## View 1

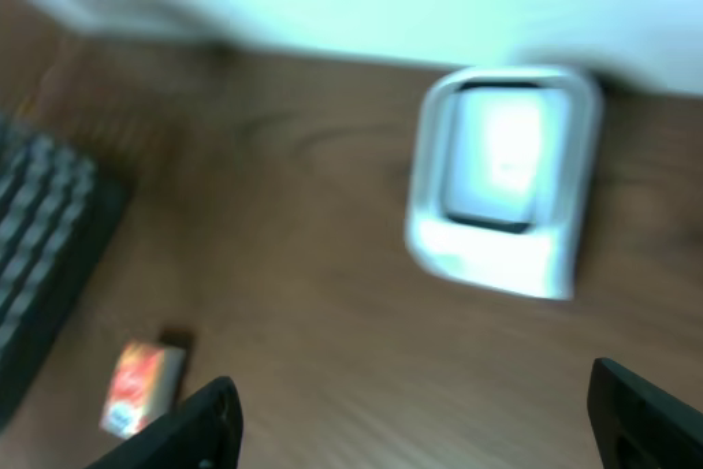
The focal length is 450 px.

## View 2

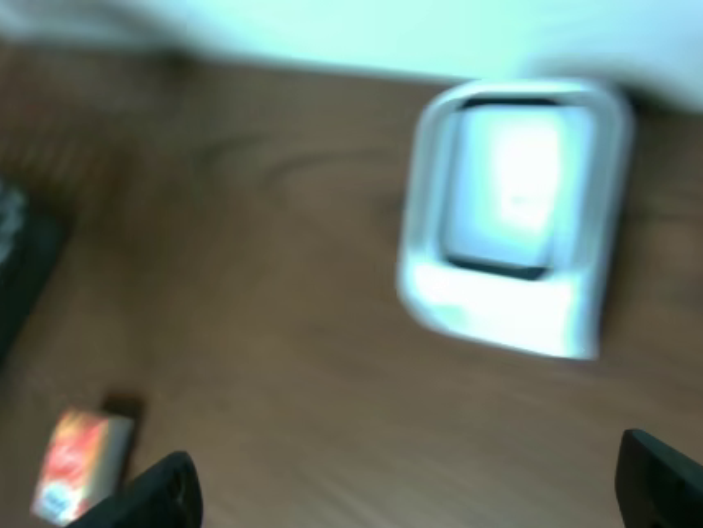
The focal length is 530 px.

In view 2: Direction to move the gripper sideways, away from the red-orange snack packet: right.
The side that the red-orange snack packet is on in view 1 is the left.
